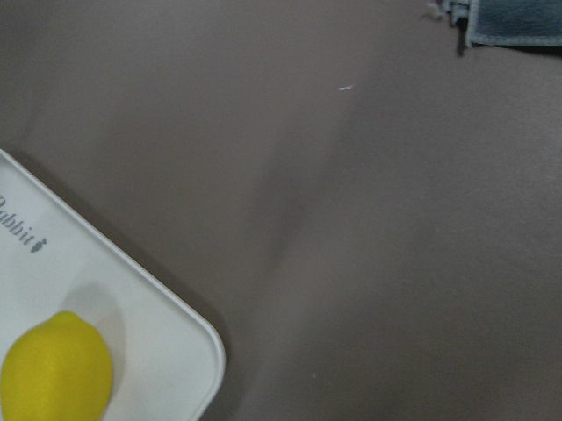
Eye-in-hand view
(1) What's the range from the camera to pixel (10, 227)? In centimeters, please. Tell me briefly.
Solution: It's roughly 34.9 cm from the lens.
(2) How far apart are pixel (111, 288) and pixel (148, 149) in real space, point to point? In centimeters, please. Tell me briefly.
Solution: Close to 11.4 cm.
(3) Pixel (111, 288) or pixel (421, 339), which one's closer? Tell me briefly.
Solution: Pixel (421, 339) sits closer.
(4) What's the camera depth reading for pixel (148, 149)? In centimeters, please. Tell me briefly.
Solution: Roughly 32.8 cm from the viewpoint.
(5) Could you estimate how far pixel (514, 317) is from the camera? In centimeters, please. Tell me briefly.
Solution: Approximately 24.2 cm.
(6) Tell me how far it is between pixel (10, 227) and pixel (319, 90). In centimeters, please. Tell me briefly.
Solution: It's about 28.5 cm.
